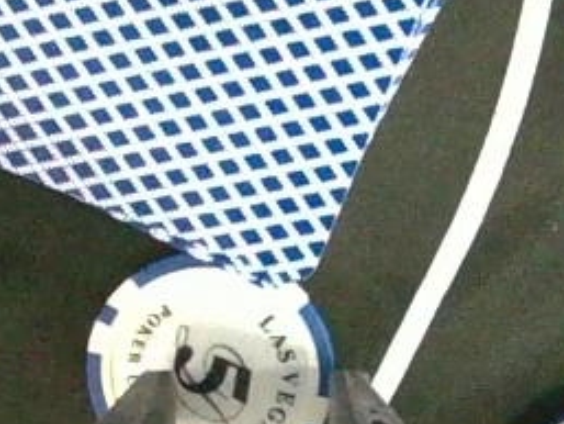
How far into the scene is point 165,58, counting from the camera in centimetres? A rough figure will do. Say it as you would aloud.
thirteen centimetres
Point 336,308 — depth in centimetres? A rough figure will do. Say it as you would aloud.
fifteen centimetres
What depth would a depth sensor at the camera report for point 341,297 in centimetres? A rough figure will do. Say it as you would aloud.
fifteen centimetres
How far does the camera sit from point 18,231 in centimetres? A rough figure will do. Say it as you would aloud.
fifteen centimetres
